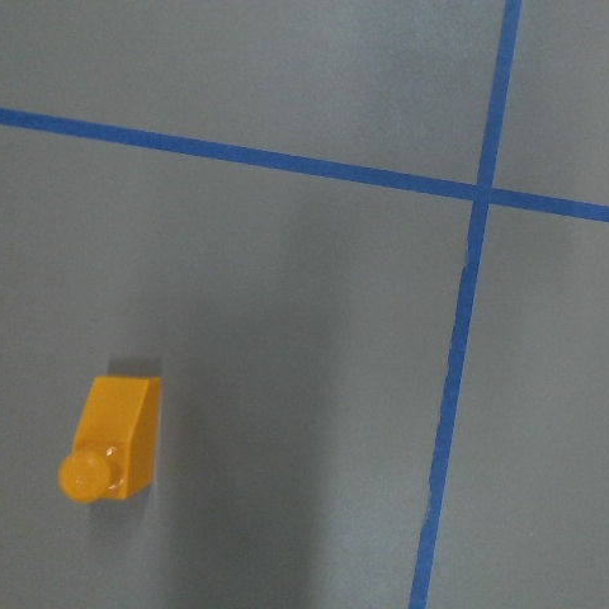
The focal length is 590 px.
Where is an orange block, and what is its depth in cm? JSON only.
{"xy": [109, 463], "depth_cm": 30.2}
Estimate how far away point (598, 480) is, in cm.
35.4
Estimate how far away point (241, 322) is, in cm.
35.3
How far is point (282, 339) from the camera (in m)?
0.353
